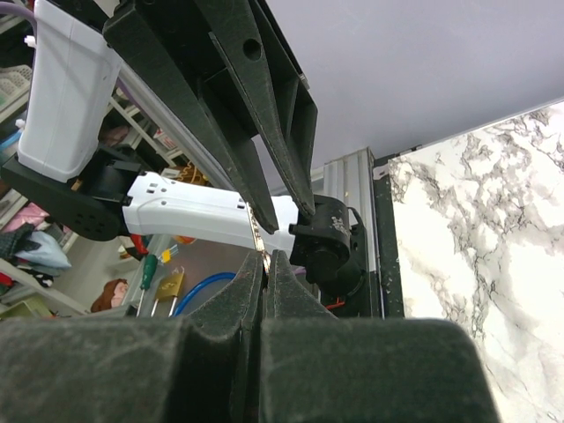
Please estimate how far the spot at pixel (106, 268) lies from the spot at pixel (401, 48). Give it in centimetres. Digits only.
227.5
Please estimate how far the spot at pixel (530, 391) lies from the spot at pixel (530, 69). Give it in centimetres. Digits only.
46.2
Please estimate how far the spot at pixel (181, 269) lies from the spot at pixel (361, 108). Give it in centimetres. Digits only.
47.9
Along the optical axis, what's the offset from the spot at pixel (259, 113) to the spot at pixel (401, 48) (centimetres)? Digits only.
37.0
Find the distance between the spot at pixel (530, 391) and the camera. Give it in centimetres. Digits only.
31.0
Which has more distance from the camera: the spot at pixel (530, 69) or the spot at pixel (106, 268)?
spot at pixel (106, 268)
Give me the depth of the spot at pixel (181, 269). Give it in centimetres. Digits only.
72.8
